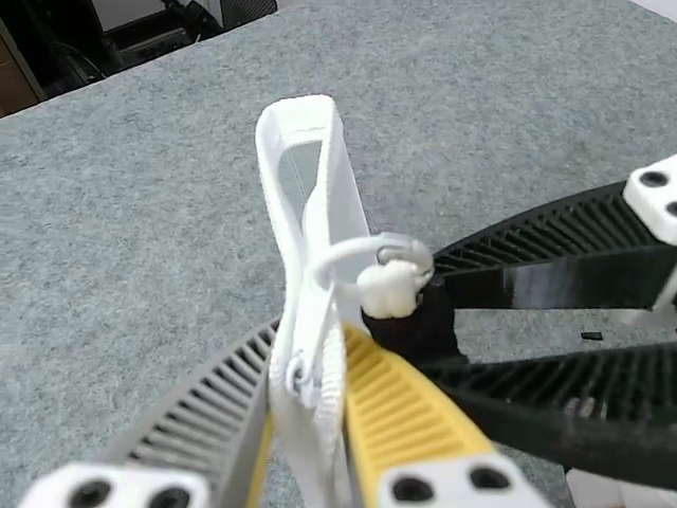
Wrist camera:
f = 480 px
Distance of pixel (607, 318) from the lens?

approximately 13.5 in

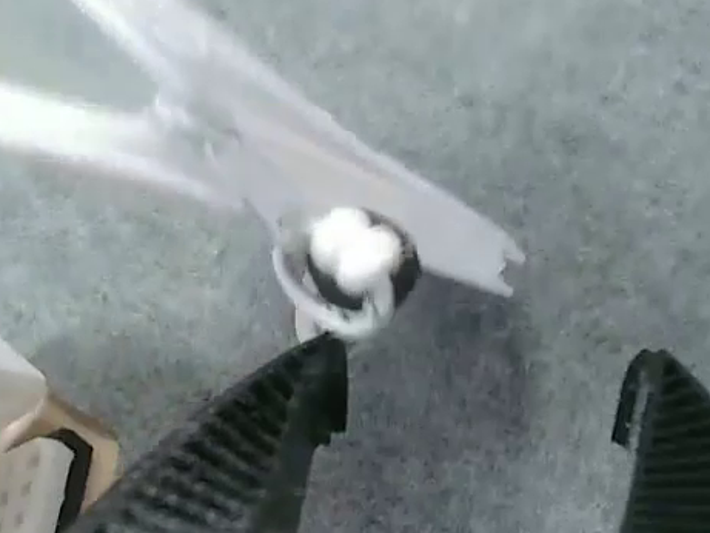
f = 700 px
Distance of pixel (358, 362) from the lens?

approximately 11.1 in

